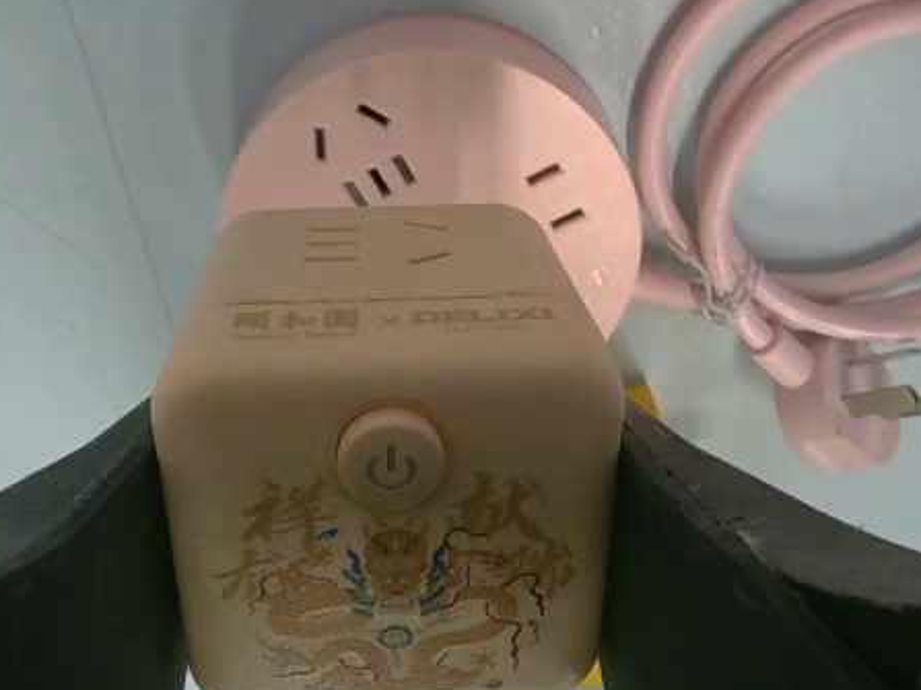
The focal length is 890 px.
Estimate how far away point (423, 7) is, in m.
0.21
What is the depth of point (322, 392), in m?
0.10
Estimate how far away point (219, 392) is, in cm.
10.0
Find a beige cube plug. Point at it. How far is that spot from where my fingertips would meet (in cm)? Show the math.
Where the fingertips would meet: pixel (391, 392), depth ≈ 14.9 cm
Beige cube plug: pixel (390, 400), depth ≈ 10.1 cm
Forward = object depth - fingertip depth = 10.1 - 14.9 = -4.8 cm
Right of the fingertips ≈ 0.0 cm
Down from the fingertips ≈ -0.5 cm
Distance = √(forward² + right² + down²) = √((-4.8)² + 0.0² + (-0.5)²) = 4.8 cm
